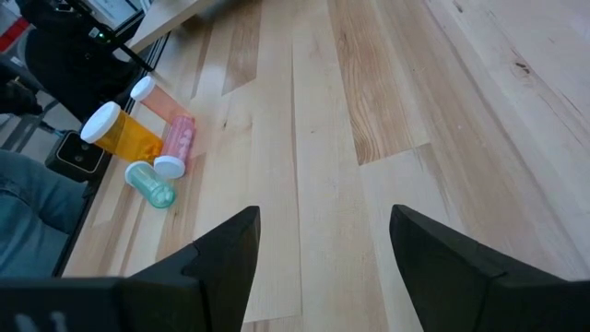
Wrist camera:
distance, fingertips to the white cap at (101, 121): 0.261 m
